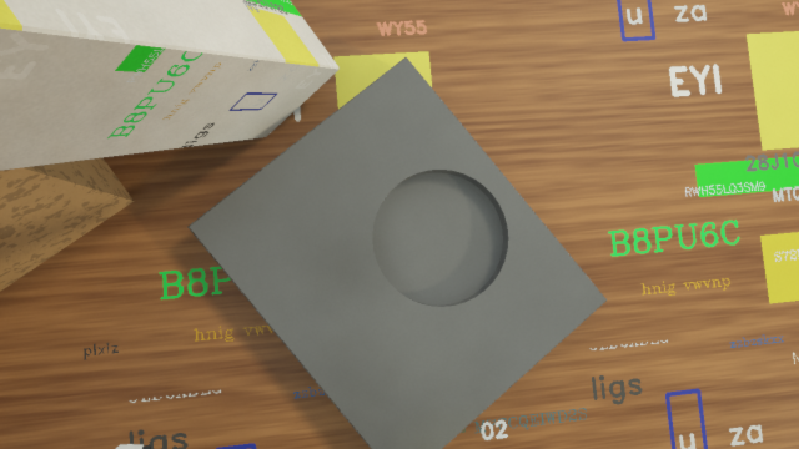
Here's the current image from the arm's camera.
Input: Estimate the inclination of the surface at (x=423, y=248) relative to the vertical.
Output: Around 90 degrees.
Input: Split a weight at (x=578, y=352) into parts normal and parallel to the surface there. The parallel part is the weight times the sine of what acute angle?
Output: Around 0 degrees.
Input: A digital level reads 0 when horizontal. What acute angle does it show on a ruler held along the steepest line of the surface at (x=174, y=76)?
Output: Around 90 degrees.
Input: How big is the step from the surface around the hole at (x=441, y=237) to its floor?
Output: Around 0.7 cm.
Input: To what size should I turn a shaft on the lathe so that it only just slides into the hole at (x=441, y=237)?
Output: Around 4.6 cm.
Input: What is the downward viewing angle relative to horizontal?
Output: Around 83 degrees.
